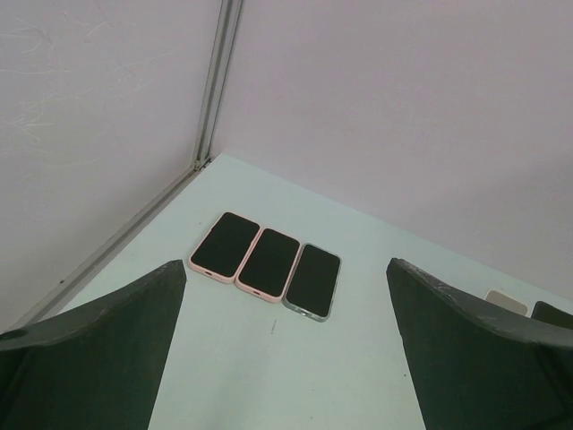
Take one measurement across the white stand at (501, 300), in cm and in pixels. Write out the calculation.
True size ≈ 6.1 cm
Opposite edges: (487, 293), (525, 312)
Apparent size = √((525 - 487)² + (312 - 293)²) = 42 px
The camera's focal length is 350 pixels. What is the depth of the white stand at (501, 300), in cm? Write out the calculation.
Distance = focal length · true size / apparent size = 350 · 6.1 / 42 = 50.8 cm
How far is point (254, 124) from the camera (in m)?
0.741
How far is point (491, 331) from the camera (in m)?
0.073
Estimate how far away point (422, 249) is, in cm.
75.1
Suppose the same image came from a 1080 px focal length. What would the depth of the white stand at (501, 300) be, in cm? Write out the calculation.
Distance = focal length · true size / apparent size = 1080 · 6.1 / 42 = 156.9 cm
